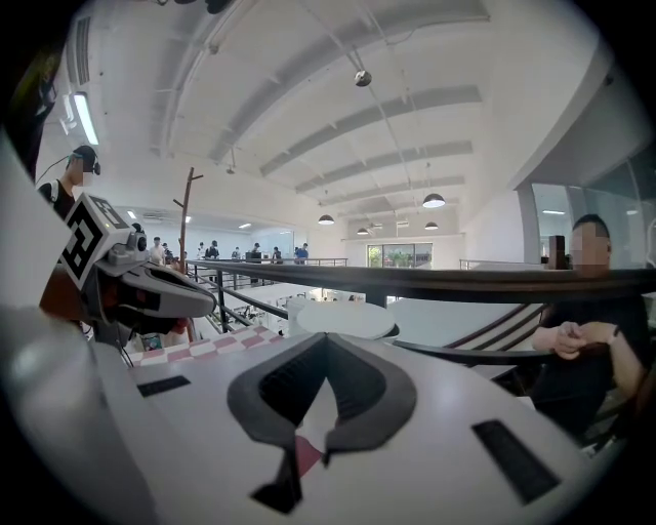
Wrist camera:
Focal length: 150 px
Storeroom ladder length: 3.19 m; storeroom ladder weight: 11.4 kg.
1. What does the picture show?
A fisheye view over dark gripper jaws shows a bright white hall with railings, hanging lamps, a seated person on the right, a marker-covered device on the left and people in the background.
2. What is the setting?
A large white indoor hall with an upper level
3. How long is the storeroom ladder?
3.19 m
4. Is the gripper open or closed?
The gripper's jaws are open, with a gap between them.
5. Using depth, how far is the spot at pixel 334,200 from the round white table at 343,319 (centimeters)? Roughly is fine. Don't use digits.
Five hundred ninety-eight centimetres
